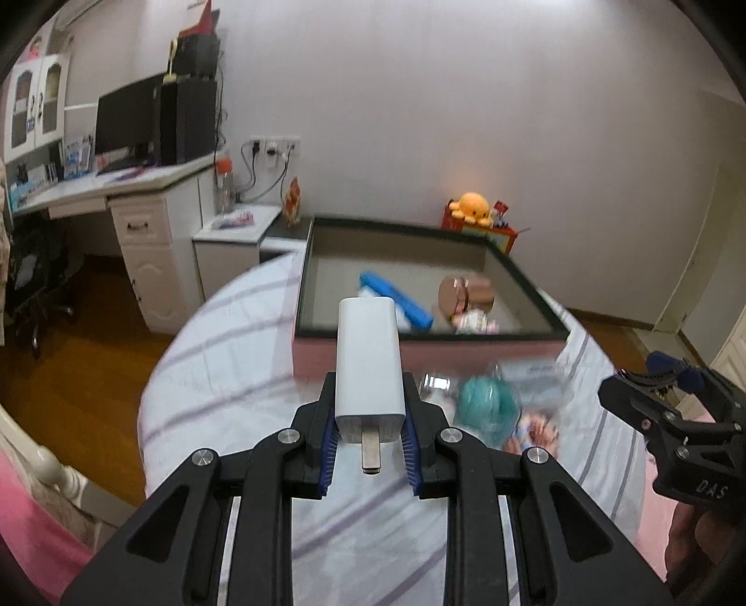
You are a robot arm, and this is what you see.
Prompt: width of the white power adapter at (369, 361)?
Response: 2.3 centimeters

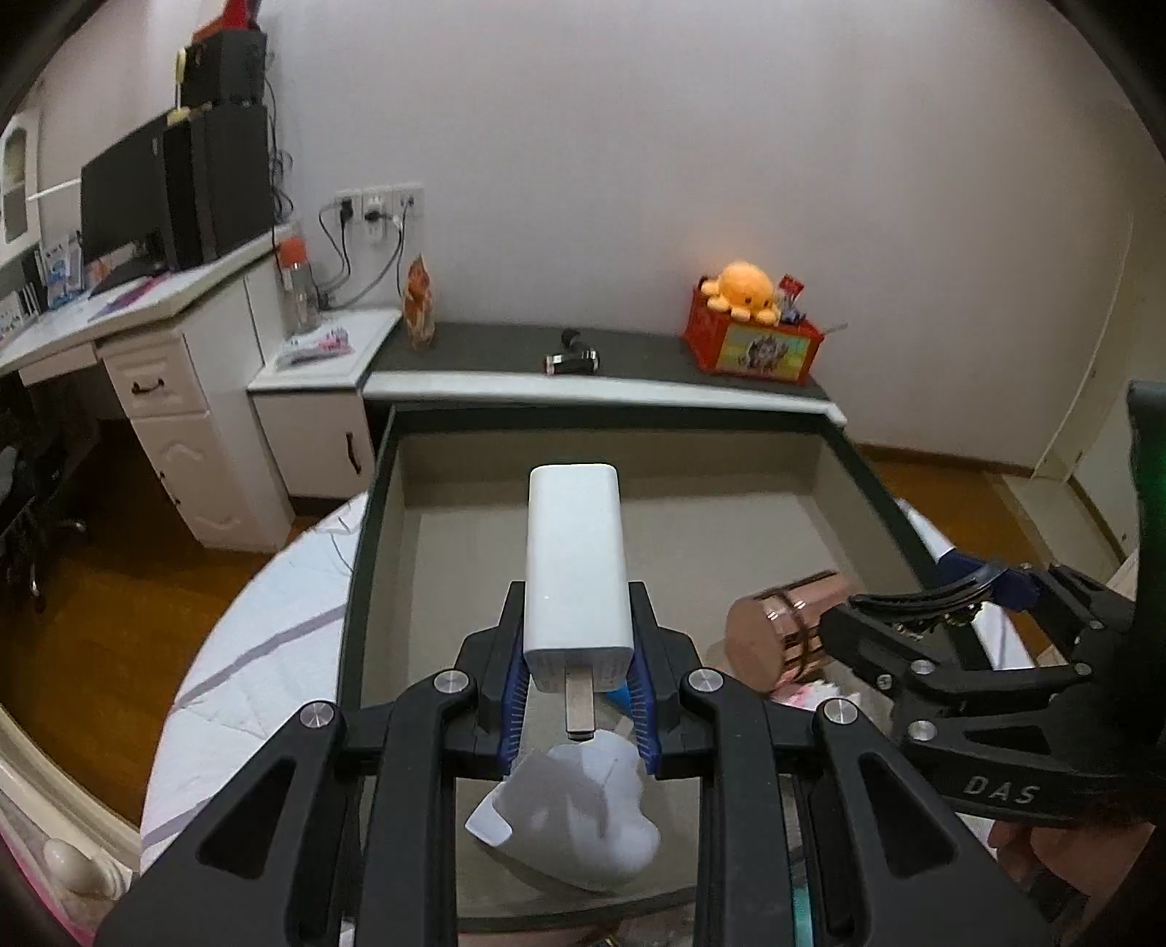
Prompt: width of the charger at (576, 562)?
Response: 2.2 centimeters

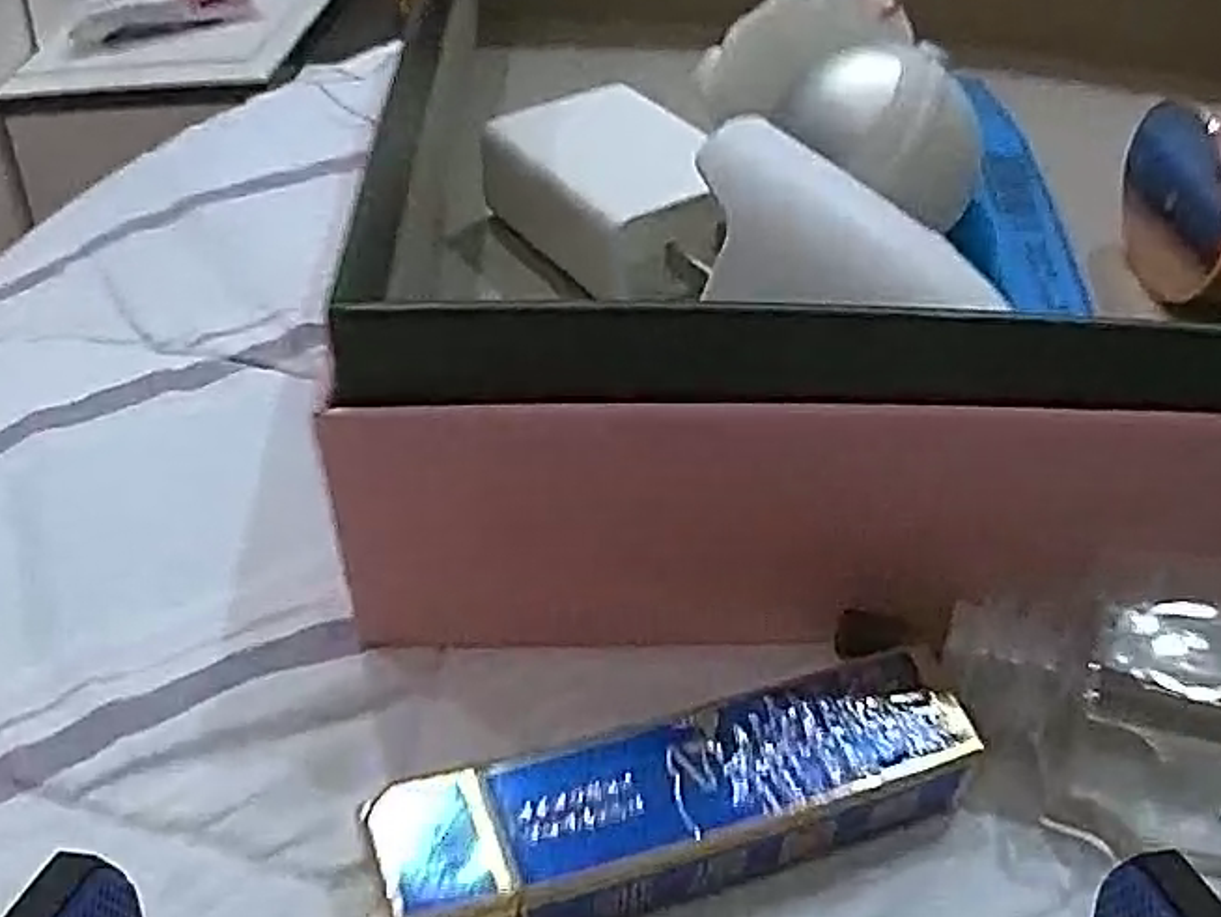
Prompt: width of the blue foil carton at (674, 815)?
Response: 2.3 centimeters

